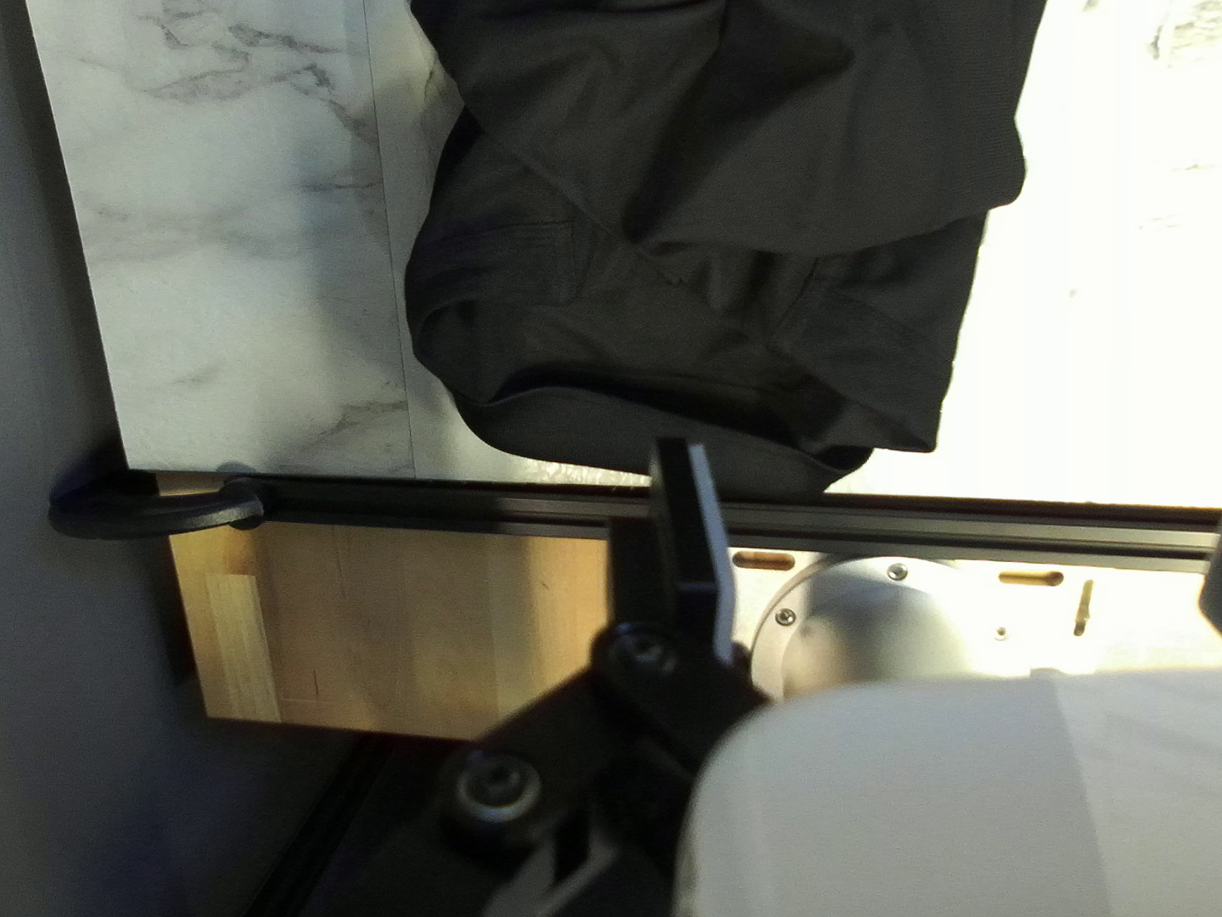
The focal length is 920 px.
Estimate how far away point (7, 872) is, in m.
0.457
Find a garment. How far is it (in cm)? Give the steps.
Location: (731, 164)
Edge pixels: (413, 249), (976, 249)
Span in the image = 976 − 413 = 563 px
True span ≈ 21.4 cm
Distance from the camera = focal length × true span ÷ span in the image = 920 × 21.4 ÷ 563 = 35.0 cm
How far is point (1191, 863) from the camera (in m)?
0.062
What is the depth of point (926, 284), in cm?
35.2
